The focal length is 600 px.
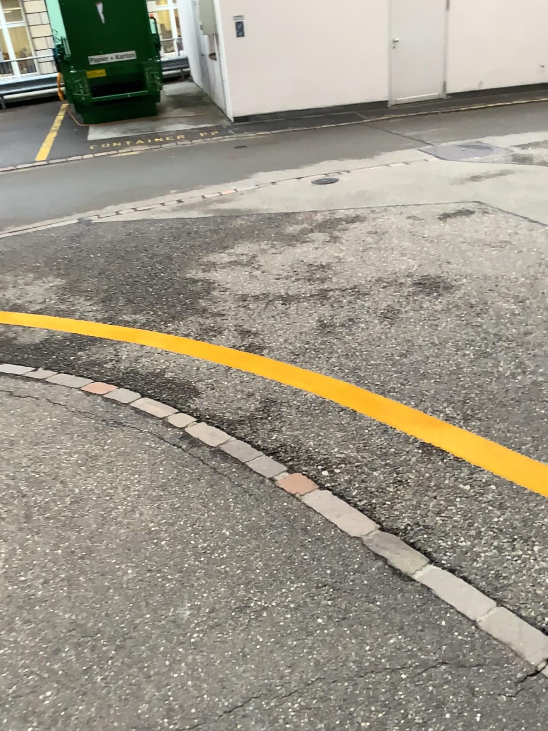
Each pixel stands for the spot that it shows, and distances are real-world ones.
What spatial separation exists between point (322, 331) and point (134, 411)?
1144mm

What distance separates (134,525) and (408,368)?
146 centimetres

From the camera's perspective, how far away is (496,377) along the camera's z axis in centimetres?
271

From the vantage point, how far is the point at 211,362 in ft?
10.3

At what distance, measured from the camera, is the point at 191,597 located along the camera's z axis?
1778 millimetres

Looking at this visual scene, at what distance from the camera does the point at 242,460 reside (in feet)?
7.75

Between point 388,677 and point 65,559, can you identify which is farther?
point 65,559

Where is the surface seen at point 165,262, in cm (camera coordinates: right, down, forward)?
(-83, -73, 465)

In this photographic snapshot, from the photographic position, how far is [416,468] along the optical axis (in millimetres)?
2236

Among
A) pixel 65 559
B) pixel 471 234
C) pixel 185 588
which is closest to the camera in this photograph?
pixel 185 588

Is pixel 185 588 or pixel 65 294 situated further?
pixel 65 294

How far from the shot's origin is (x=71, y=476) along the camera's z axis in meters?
2.34

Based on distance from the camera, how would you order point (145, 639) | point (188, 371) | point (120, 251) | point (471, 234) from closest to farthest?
point (145, 639) < point (188, 371) < point (471, 234) < point (120, 251)

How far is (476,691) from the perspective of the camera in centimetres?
144

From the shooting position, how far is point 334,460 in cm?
233

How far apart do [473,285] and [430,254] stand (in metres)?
0.66

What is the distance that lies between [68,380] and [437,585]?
2087 mm

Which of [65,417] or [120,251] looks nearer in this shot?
[65,417]

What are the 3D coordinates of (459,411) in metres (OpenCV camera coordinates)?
(0.78, 0.22, 2.50)

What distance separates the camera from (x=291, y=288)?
3.94 m

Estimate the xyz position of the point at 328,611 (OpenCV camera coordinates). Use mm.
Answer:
(155, 709, 1688)

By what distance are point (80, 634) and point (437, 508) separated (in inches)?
46.4

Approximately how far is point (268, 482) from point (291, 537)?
29 centimetres
